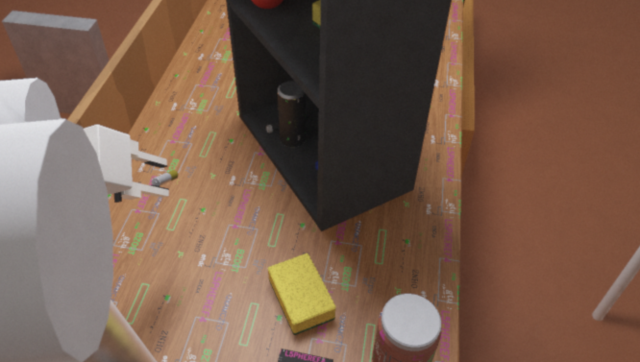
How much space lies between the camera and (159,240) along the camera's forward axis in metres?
1.024

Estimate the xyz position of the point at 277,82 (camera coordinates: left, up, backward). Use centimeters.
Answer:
(9.1, 21.0, -121.3)

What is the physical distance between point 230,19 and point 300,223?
0.398 meters

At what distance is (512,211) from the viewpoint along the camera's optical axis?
1.905 metres

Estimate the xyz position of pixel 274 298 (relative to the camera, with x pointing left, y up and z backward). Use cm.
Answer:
(7.5, -19.2, -95.1)

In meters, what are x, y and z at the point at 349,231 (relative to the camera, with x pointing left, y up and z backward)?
(-0.052, -0.091, -1.044)

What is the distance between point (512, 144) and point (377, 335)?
1.481m

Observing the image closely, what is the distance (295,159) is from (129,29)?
1.789 meters

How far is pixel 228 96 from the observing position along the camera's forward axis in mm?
1292

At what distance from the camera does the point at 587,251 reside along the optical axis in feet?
5.925

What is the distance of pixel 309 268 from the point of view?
3.105ft

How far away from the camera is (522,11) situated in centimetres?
271.2

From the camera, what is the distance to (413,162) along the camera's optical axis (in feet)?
3.435

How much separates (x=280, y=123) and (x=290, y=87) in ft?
0.270

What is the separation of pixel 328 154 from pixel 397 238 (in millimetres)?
234

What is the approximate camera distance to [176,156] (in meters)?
1.165

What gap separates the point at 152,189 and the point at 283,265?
26.5 cm

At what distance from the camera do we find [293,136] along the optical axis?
113.6cm
